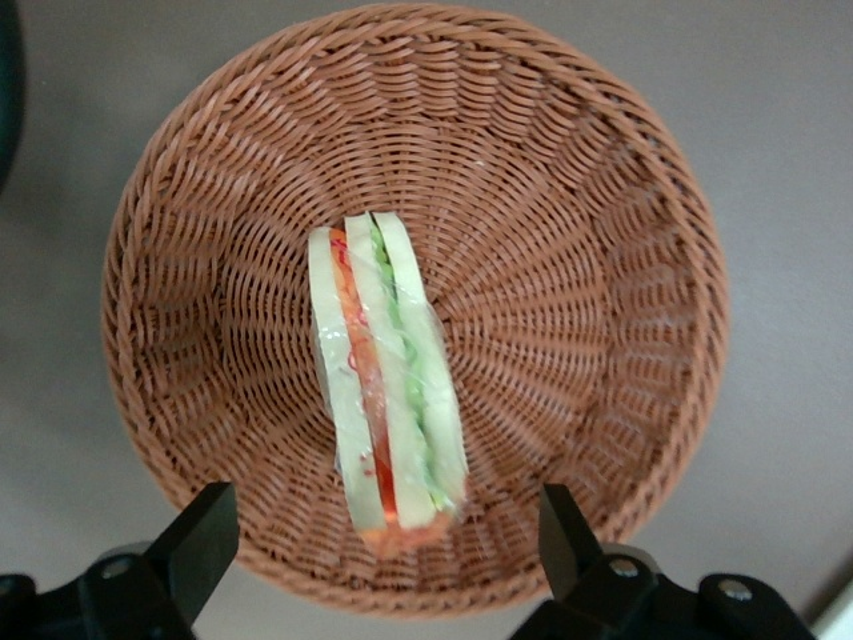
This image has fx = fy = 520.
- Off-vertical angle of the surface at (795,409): 90°
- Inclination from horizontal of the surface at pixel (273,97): 62°
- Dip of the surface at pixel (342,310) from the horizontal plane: 40°
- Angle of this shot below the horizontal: 81°
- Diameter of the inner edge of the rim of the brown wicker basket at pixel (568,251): 0.273 meters
